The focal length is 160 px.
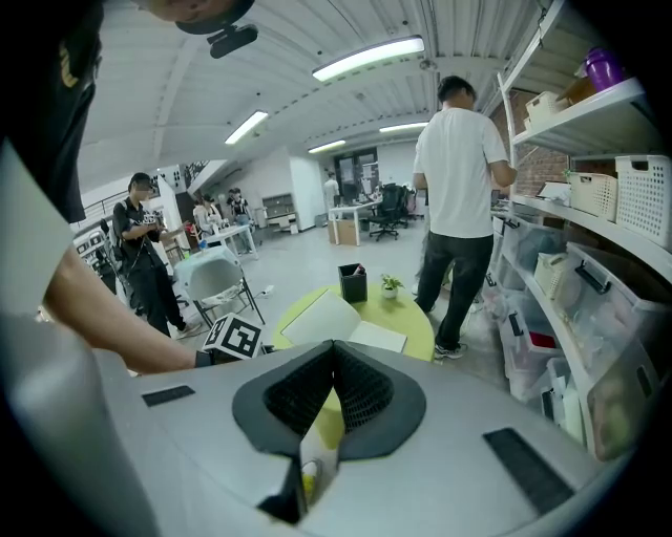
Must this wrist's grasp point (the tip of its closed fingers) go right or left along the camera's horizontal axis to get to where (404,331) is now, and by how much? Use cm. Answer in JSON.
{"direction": "right", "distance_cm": 20.8}

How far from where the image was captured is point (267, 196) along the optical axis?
4.086m

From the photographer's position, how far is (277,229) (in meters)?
4.603

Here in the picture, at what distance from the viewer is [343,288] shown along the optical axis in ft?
1.767

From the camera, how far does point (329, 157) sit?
5061 millimetres

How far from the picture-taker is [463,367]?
759 millimetres

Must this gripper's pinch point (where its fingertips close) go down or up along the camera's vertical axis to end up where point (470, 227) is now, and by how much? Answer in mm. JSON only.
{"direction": "up", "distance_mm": 236}

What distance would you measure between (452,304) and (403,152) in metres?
5.207

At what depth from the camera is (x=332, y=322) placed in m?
0.415

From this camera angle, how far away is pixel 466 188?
58.3cm

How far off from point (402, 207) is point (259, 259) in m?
3.190

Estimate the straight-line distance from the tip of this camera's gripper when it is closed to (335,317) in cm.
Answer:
33.5

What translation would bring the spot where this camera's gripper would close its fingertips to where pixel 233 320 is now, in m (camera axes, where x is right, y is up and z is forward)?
(-0.157, -0.038, 0.114)

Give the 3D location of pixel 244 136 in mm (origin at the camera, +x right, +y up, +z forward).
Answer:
(-2024, 2792, 2633)

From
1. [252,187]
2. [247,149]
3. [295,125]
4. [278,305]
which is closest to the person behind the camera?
[278,305]

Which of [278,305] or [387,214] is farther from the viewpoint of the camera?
[387,214]

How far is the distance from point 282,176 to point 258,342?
4.809 meters

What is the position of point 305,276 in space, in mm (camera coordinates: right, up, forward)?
(-441, -176, 2194)

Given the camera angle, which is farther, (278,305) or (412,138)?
(412,138)

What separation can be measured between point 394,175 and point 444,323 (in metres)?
5.078

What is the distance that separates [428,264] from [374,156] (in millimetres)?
5244

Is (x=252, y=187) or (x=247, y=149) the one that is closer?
(x=247, y=149)

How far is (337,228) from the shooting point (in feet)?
10.257

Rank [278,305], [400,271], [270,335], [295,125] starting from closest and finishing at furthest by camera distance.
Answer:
[270,335]
[278,305]
[400,271]
[295,125]

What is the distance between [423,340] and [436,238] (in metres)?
0.655

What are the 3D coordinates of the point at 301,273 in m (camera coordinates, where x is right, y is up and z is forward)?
(-0.503, -0.136, 2.275)

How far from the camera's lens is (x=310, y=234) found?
13.994 ft
